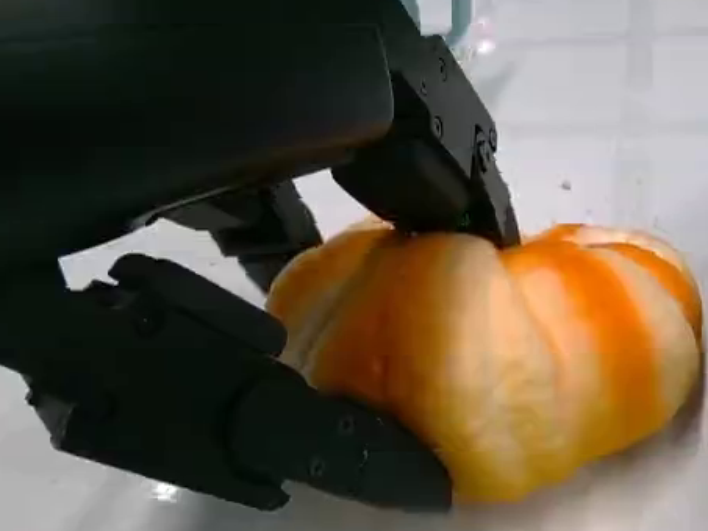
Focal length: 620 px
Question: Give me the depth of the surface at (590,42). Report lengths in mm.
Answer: 311 millimeters

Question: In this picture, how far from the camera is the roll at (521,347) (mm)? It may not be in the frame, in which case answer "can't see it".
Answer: 113 millimeters

